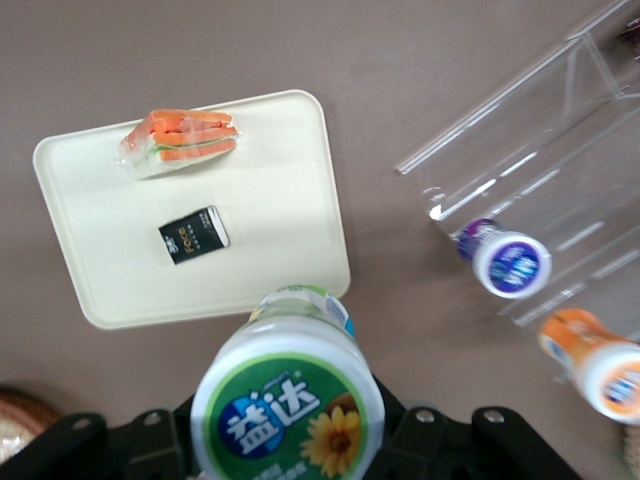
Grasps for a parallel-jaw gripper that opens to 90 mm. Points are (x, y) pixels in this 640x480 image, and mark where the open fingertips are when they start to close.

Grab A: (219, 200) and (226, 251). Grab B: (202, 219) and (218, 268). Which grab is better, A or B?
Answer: A

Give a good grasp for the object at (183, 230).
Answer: [[186, 206], [208, 259]]

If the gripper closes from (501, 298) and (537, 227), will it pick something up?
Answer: Yes

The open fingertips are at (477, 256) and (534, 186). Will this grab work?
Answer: No

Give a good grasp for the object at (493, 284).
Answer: [[473, 289], [531, 224]]

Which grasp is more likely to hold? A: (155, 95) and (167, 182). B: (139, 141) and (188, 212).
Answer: A

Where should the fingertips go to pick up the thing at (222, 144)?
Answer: [[140, 106], [177, 181]]

